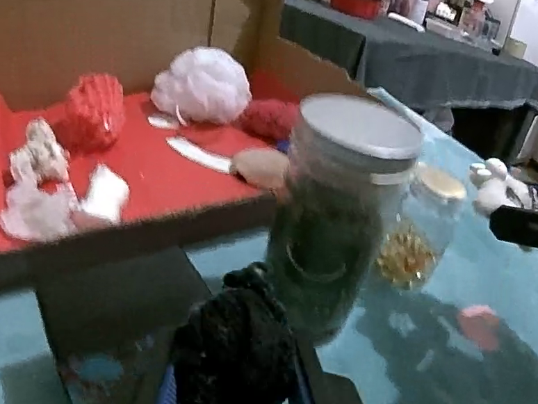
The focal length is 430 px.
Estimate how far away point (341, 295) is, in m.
0.208
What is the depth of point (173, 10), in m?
0.416
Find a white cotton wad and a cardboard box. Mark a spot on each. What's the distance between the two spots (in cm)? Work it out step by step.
White cotton wad: at (203, 84), depth ≈ 39.4 cm
Cardboard box: at (37, 37), depth ≈ 36.2 cm
Difference across the image ≈ 17.5 cm
Depth difference = 39.4 - 36.2 = 3.2 cm
Distance = √(difference across the image² + depth difference²) = √(17.5² + 3.2²) = 17.8 cm
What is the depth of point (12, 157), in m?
0.272
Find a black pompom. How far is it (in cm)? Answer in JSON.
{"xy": [233, 351], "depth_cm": 10.3}
